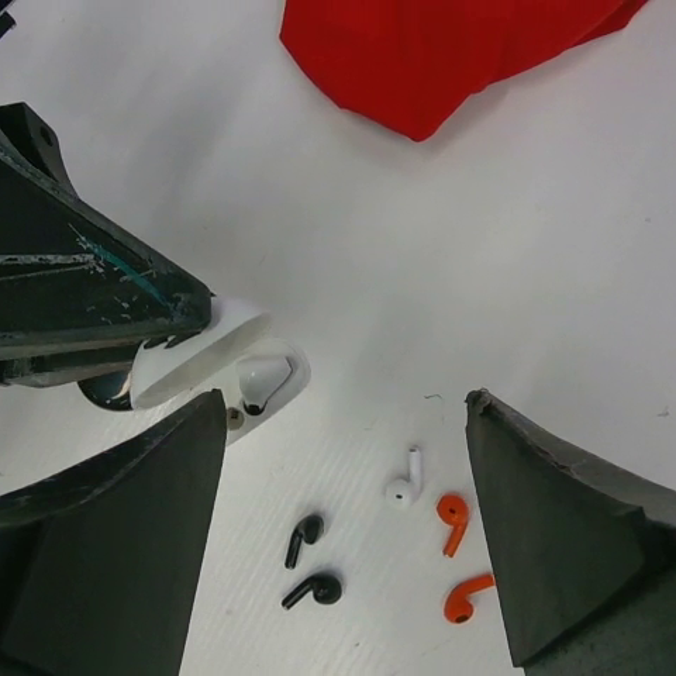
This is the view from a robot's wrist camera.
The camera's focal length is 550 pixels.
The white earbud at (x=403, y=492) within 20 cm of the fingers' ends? yes
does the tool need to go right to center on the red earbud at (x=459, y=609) yes
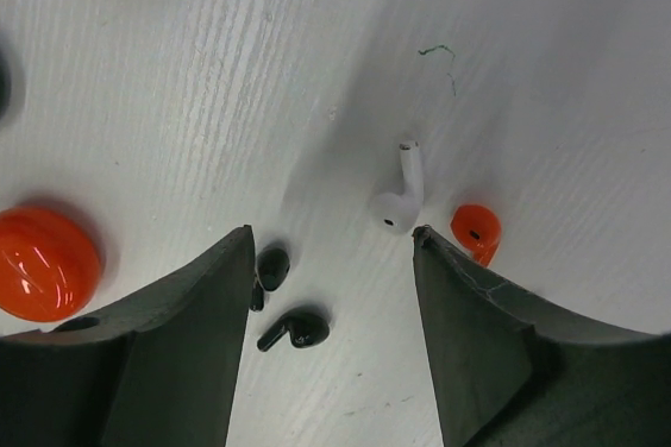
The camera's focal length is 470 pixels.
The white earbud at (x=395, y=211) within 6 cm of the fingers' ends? yes
